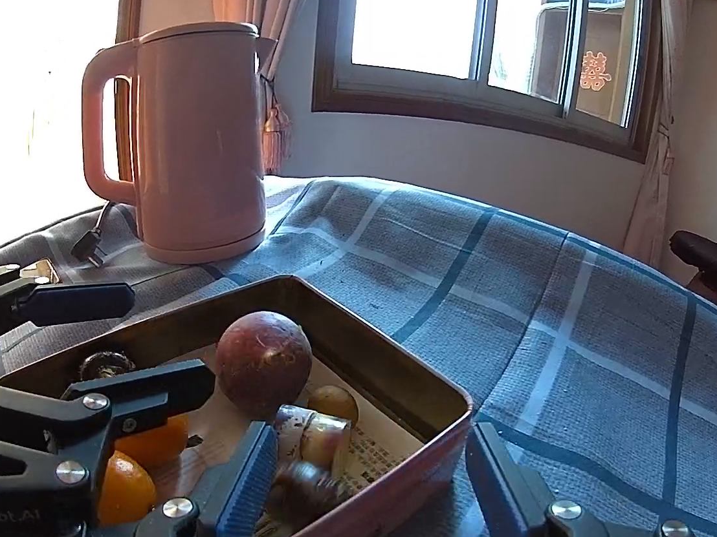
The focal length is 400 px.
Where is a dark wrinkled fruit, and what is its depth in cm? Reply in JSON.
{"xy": [261, 352], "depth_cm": 17.3}
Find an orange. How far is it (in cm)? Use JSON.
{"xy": [129, 490], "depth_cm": 12.6}
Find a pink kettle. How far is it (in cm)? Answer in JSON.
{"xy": [197, 189], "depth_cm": 32.4}
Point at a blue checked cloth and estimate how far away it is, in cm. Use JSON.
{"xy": [650, 408], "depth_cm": 22.3}
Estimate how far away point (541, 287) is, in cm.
30.3
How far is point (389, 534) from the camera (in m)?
0.15
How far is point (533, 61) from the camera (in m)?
1.25
